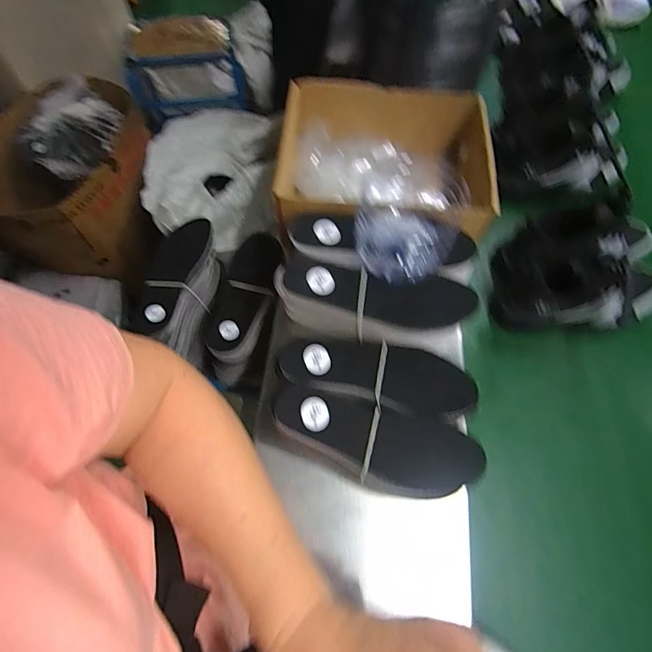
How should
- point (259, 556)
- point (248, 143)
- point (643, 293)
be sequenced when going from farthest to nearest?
point (248, 143), point (643, 293), point (259, 556)

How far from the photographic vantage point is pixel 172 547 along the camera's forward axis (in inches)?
11.41

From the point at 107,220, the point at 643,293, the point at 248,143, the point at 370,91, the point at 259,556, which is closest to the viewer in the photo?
the point at 259,556

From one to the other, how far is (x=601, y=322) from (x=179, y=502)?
526mm

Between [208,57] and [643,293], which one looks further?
[208,57]

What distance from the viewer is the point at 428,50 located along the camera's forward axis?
1.808 ft

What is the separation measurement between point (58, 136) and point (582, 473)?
4.349 feet

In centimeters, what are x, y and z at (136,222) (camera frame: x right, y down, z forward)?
(-47.3, -25.8, 100.0)

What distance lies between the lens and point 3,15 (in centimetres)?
122.9

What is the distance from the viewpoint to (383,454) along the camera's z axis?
1.295 feet

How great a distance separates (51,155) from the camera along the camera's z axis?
3.442 ft

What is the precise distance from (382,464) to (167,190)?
0.896 m

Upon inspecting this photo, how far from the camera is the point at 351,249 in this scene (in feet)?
1.507

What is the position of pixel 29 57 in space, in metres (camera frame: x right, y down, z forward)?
(-1.078, -0.977, 1.459)

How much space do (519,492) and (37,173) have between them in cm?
128.6

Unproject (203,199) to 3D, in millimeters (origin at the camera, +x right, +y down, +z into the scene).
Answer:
(-309, -318, 1012)

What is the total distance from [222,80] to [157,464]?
1.530 m

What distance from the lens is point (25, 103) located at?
1.034 meters

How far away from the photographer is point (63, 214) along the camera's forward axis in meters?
0.966

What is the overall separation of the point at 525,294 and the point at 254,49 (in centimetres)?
152.4

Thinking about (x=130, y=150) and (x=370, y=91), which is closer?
(x=370, y=91)

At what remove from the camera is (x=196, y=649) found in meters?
0.260

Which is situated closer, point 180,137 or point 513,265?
point 513,265
